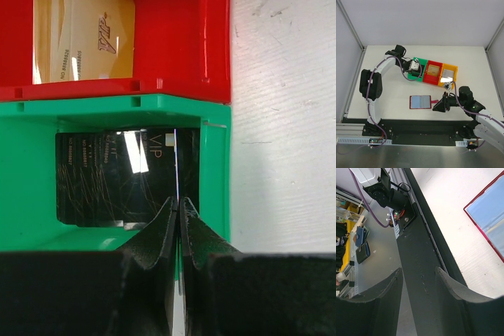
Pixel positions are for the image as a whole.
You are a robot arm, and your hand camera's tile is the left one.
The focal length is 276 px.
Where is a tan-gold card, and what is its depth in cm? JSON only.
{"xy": [82, 39], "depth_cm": 23.0}
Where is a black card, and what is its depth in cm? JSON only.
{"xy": [110, 178], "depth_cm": 24.5}
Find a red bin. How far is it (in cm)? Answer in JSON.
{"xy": [180, 49], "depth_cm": 24.2}
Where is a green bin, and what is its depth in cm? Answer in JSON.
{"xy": [18, 175], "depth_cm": 22.3}
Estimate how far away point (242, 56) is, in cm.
23.3
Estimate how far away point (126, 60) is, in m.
0.250
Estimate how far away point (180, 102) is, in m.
0.180
